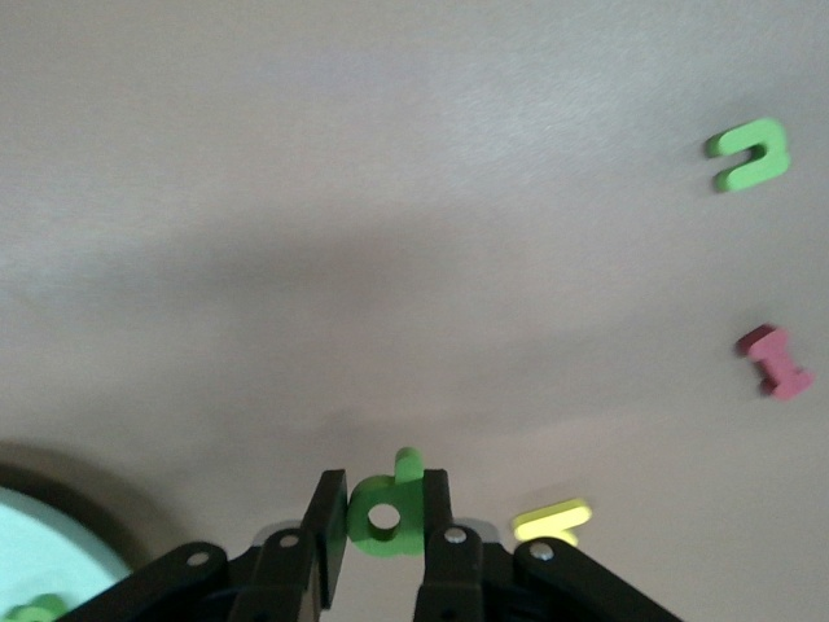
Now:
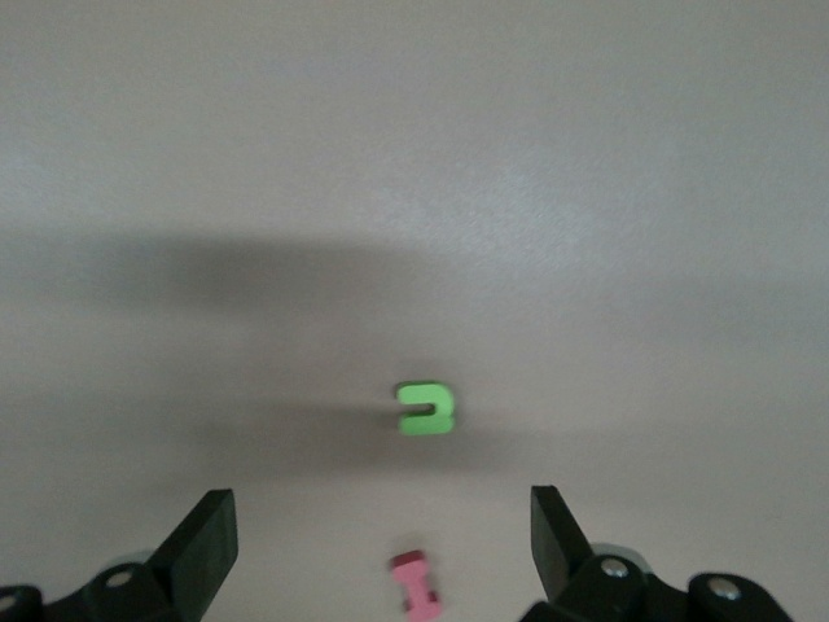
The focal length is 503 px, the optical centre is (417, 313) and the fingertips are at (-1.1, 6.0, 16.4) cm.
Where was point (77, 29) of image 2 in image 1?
out of view
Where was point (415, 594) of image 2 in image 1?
[778, 368]
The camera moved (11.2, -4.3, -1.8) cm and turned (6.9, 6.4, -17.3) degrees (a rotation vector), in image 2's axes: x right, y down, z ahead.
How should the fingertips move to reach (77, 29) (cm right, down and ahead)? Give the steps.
In image 1: out of view, so can't triangulate
Estimated depth: about 20.4 cm
Right of the camera: about -14.0 cm
Down from the camera: about -11.7 cm
Offset = (right, down, depth) - fingertips = (-14.0, -11.7, 20.4) - (-1.1, 6.0, 16.4) = (-12.9, -17.7, 4.0) cm
Would the fingertips close on that exact spot? no
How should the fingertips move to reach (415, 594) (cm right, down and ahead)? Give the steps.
In image 1: (778, 368)
Lens distortion: small
Without the rotation = (778, 368) rotated by (-6.9, -6.4, 17.3) degrees = (670, 518)
Parallax in x = 670 - 415 = 255 px
Pixels from centre = 670 - 417 = 253 px
Depth = (focal length * move right - pixels from centre * move ahead) / parallax = (503 * 11.2 - 253 * (-1.8)) / 255 = (5633.6 - (-455.4)) / 255 = 6089 / 255 = 23.9 cm
Right of the camera = (x - centre x) * depth / focal length = (415 - 417) * 23.9 / 503 = -0.1 cm
Down from the camera = (y - centre y) * depth / focal length = (594 - 313) * 23.9 / 503 = 13.4 cm
Offset = (right, down, depth) - fingertips = (-0.1, 13.4, 23.9) - (-1.1, 6.0, 16.4) = (1.0, 7.4, 7.5) cm
Would the fingertips close on that exact spot? no
